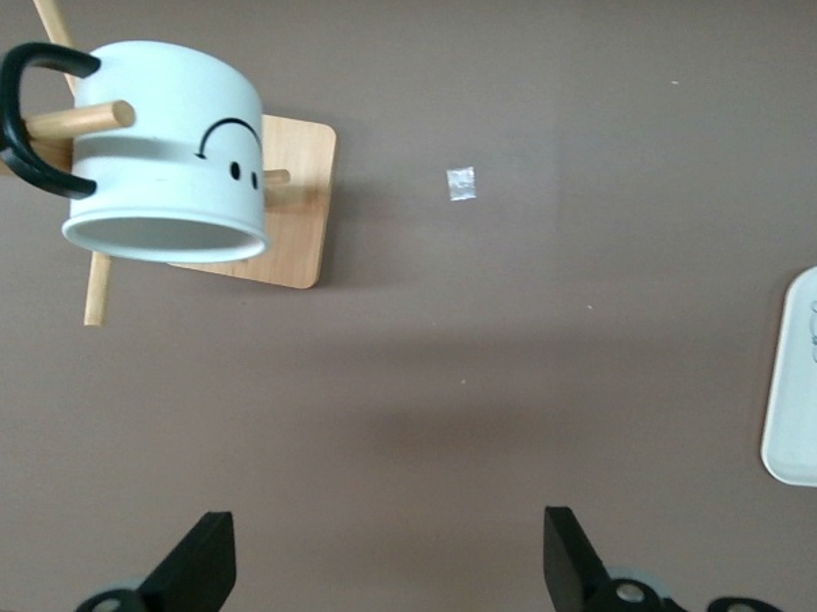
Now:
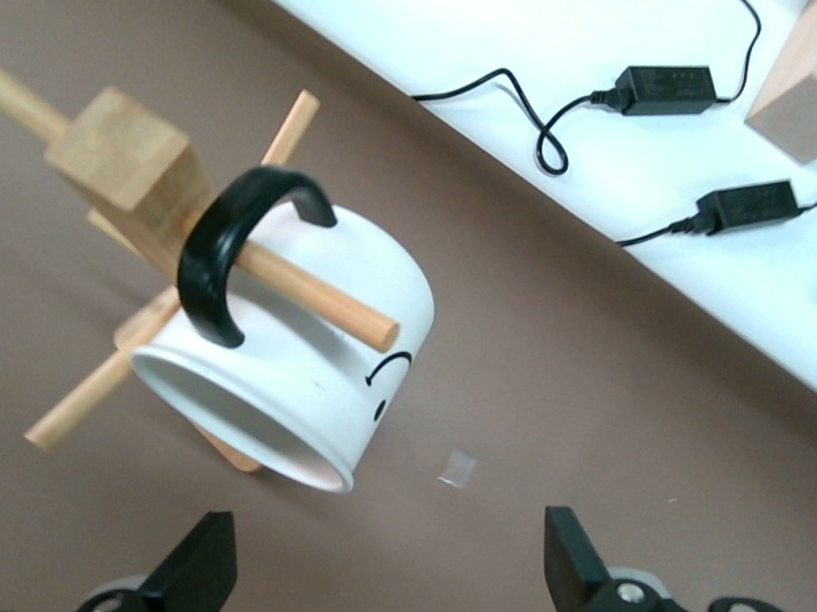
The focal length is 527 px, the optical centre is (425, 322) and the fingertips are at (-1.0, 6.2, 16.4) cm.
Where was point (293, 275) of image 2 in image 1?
[57, 119]
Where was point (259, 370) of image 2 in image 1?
[119, 194]
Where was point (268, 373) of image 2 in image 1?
[126, 192]
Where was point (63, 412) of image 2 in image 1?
[93, 297]
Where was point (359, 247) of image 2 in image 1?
[124, 66]
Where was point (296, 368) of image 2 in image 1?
[138, 178]
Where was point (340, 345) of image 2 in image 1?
[158, 145]
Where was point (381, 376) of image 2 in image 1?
[212, 146]
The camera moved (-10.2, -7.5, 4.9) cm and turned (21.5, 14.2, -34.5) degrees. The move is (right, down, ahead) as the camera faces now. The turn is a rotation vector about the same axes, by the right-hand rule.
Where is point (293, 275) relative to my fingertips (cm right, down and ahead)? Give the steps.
Match in image 1: (57, 119)
Lens distortion: small
Without the rotation = (57, 119) rotated by (-21.5, -14.2, 34.5) degrees = (51, 88)
Shift in x = 51 - 293 = -242 px
Pixels from centre = 51 - 425 = -374 px
Depth = (focal length * move right - pixels from centre * move ahead) / shift = (527 * (-10.2) - (-374) * 4.9) / (-242) = (-5375.4 - (-1832.6)) / (-242) = -3542.8 / (-242) = 14.6 cm
Right of the camera = (x - centre x) * depth / focal length = (293 - 425) * 14.6 / 527 = -3.7 cm
Down from the camera = (y - centre y) * depth / focal length = (275 - 322) * 14.6 / 527 = -1.3 cm
From the fingertips = (right, down, depth) - fingertips = (-3.7, -1.3, 14.6) - (-1.0, 6.2, 16.4) = (-2.7, -7.5, -1.8) cm
Between the fingers? no
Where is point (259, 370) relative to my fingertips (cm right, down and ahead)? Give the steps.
Match in image 1: (119, 194)
Lens distortion: small
Without the rotation = (119, 194) rotated by (-21.5, -14.2, 34.5) degrees = (45, 177)
Shift in x = 45 - 259 = -214 px
Pixels from centre = 45 - 425 = -380 px
Depth = (focal length * move right - pixels from centre * move ahead) / shift = (527 * (-10.2) - (-380) * 4.9) / (-214) = (-5375.4 - (-1862)) / (-214) = -3513.4 / (-214) = 16.4 cm
Right of the camera = (x - centre x) * depth / focal length = (259 - 425) * 16.4 / 527 = -5.2 cm
Down from the camera = (y - centre y) * depth / focal length = (370 - 322) * 16.4 / 527 = 1.5 cm
From the fingertips = (right, down, depth) - fingertips = (-5.2, 1.5, 16.4) - (-1.0, 6.2, 16.4) = (-4.2, -4.7, 0.0) cm
Between the fingers? no
